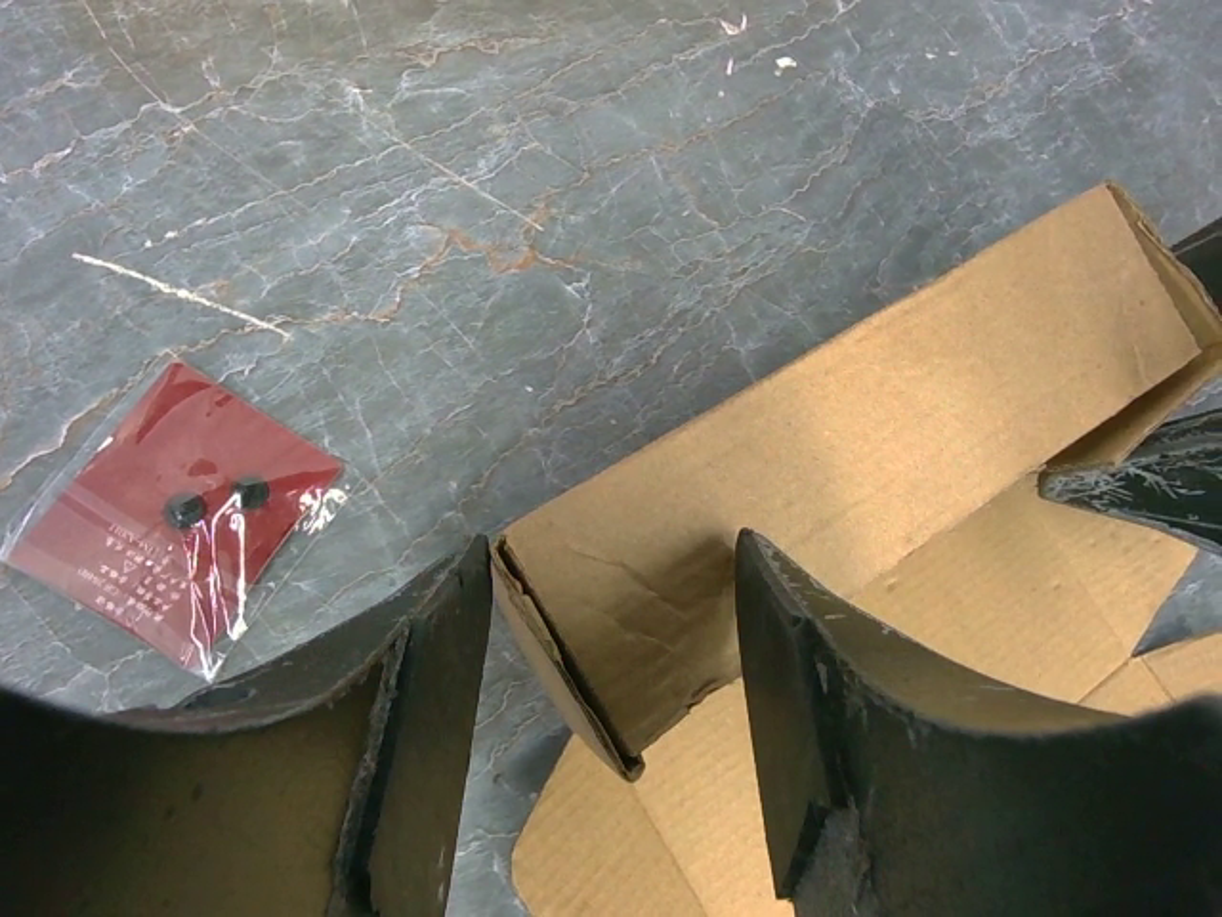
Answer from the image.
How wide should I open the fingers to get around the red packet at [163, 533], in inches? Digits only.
2.2
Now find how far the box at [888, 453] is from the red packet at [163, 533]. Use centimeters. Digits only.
19.6
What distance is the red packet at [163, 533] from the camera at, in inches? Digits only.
8.3
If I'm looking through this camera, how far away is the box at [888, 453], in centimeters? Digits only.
16.3
